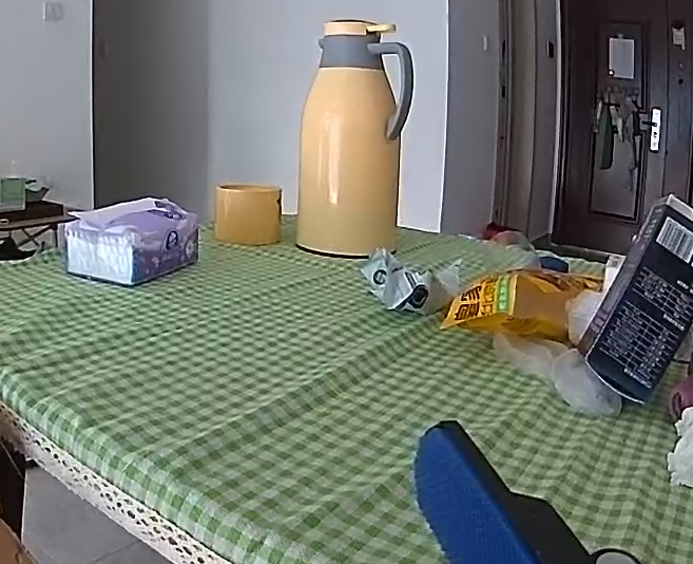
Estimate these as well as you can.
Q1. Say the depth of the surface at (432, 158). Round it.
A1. 318 cm

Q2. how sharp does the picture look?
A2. a bit soft and grainy

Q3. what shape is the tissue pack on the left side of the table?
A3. it's roughly a rectangular block.

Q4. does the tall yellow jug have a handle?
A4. yes, it has a curved grey handle on its right side.

